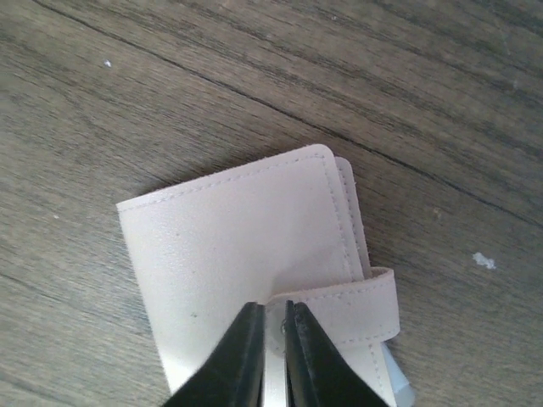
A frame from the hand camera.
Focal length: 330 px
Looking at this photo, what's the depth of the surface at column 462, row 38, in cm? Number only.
11.2
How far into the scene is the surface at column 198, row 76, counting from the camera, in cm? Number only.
11.5
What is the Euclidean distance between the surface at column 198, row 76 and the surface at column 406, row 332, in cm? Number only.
12.1
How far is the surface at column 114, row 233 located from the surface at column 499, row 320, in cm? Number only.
14.8
